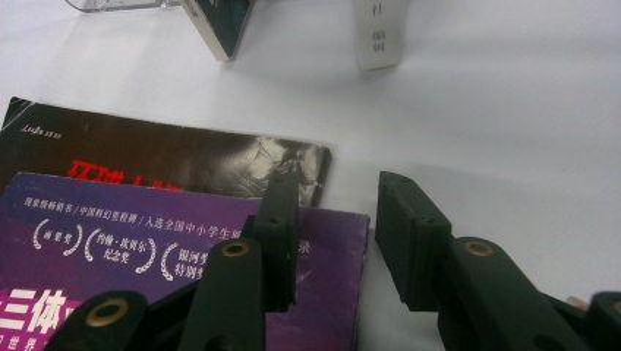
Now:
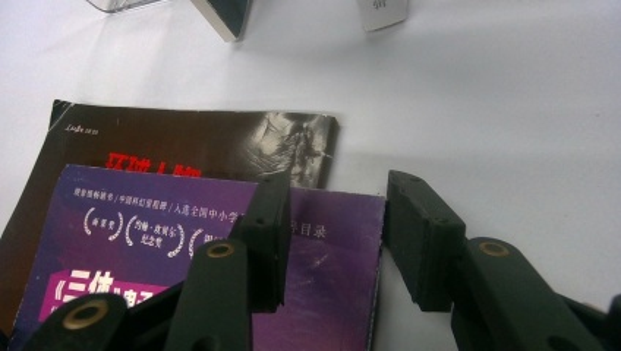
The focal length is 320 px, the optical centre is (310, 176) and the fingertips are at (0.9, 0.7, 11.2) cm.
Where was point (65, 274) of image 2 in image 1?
[2, 294]
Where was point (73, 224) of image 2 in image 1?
[20, 237]
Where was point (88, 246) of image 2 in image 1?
[36, 262]
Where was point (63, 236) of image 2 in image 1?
[5, 250]
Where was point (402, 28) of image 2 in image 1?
[394, 71]
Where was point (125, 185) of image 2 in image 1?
[88, 195]
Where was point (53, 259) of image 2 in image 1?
out of view
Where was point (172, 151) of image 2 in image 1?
[149, 165]
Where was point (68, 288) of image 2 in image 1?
[4, 311]
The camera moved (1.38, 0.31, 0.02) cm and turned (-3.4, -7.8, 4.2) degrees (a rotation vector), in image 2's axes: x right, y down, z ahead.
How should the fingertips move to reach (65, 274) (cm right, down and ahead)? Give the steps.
Same point in image 1: (2, 294)
Lens distortion: small, but the point shifts too little to triangulate reliably
Depth ≈ 15.9 cm
Right of the camera = (x - centre x) · depth / focal length = (65 - 310) · 15.9 / 320 = -12.2 cm
Down from the camera = (y - centre y) · depth / focal length = (274 - 176) · 15.9 / 320 = 4.9 cm
From the fingertips = (right, down, depth) - fingertips = (-12.2, 4.9, 15.9) - (0.9, 0.7, 11.2) = (-13.1, 4.2, 4.7) cm
If I closed now, would that point be between the fingertips? no
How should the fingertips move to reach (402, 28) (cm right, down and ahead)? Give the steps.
Same point in image 1: (394, 71)
Lens distortion: small
Corrected for the turn = (394, 71) rotated by (3.4, 7.8, -4.2) degrees = (436, 36)
Shift in x = 436 - 402 = 34 px
Pixels from centre = 436 - 310 = 126 px
Depth = (focal length · move right - pixels from centre · move ahead) / shift = (320 · 1.38 - 126 · 0.02) / 34 = (441.6 - 2.52) / 34 = 439.08 / 34 = 12.9 cm
Right of the camera = (x - centre x) · depth / focal length = (402 - 310) · 12.9 / 320 = 3.7 cm
Down from the camera = (y - centre y) · depth / focal length = (28 - 176) · 12.9 / 320 = -6.0 cm
From the fingertips = (right, down, depth) - fingertips = (3.7, -6.0, 12.9) - (0.9, 0.7, 11.2) = (2.8, -6.7, 1.7) cm
If I closed now, would that point be between the fingertips? no
